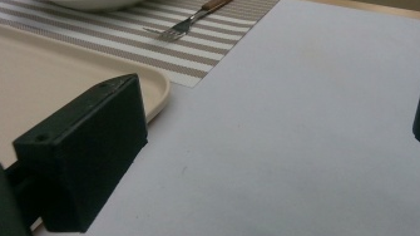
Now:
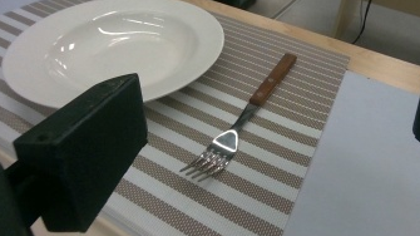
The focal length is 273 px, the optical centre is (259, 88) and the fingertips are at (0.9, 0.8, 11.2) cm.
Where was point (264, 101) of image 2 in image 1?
[214, 10]
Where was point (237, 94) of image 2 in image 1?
[192, 8]
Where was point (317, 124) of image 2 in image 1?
[254, 19]
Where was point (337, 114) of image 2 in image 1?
[273, 16]
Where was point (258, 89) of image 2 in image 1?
[208, 2]
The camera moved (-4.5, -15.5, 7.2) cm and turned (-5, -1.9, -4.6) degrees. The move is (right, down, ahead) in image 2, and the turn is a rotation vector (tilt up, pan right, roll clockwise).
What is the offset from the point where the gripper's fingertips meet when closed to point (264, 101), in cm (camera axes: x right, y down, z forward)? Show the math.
Match in image 1: (214, 10)
Lens distortion: small
Without the rotation = (214, 10) rotated by (5, 1.9, 4.6) degrees = (230, -19)
Disparity in y = -19 - 101 = -120 px
Pixels from centre = -19 - 88 = -107 px
Depth = (focal length × move down - pixels from centre × move ahead) / disparity = (273 × (-15.5) - (-107) × 7.2) / (-120) = (-4231.5 - (-770.4)) / (-120) = -3461.1 / (-120) = 28.8 cm
Right of the camera = (x - centre x) × depth / focal length = (264 - 259) × 28.8 / 273 = 0.5 cm
Down from the camera = (y - centre y) × depth / focal length = (101 - 88) × 28.8 / 273 = 1.4 cm
Offset = (right, down, depth) - fingertips = (0.5, 1.4, 28.8) - (0.9, 0.8, 11.2) = (-0.4, 0.6, 17.6) cm
Is that point where the fingertips would close? no
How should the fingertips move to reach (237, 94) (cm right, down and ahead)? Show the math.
Match in image 1: (192, 8)
Lens distortion: small
Without the rotation = (192, 8) rotated by (5, 1.9, 4.6) degrees = (207, -23)
Disparity in y = -23 - 94 = -117 px
Pixels from centre = -23 - 88 = -111 px
Depth = (focal length × move down - pixels from centre × move ahead) / disparity = (273 × (-15.5) - (-111) × 7.2) / (-117) = (-4231.5 - (-799.2)) / (-117) = -3432.3 / (-117) = 29.3 cm
Right of the camera = (x - centre x) × depth / focal length = (237 - 259) × 29.3 / 273 = -2.4 cm
Down from the camera = (y - centre y) × depth / focal length = (94 - 88) × 29.3 / 273 = 0.6 cm
Offset = (right, down, depth) - fingertips = (-2.4, 0.6, 29.3) - (0.9, 0.8, 11.2) = (-3.3, -0.2, 18.1) cm
Is that point where the fingertips would close? no
